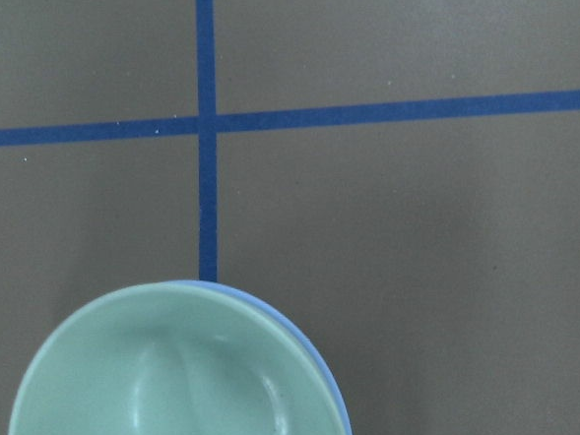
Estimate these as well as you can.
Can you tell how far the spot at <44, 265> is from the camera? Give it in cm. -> The depth is 26.5 centimeters.
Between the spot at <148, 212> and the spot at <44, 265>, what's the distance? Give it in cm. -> It's about 6.9 centimeters.
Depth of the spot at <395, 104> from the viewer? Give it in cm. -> Roughly 24.5 centimeters.
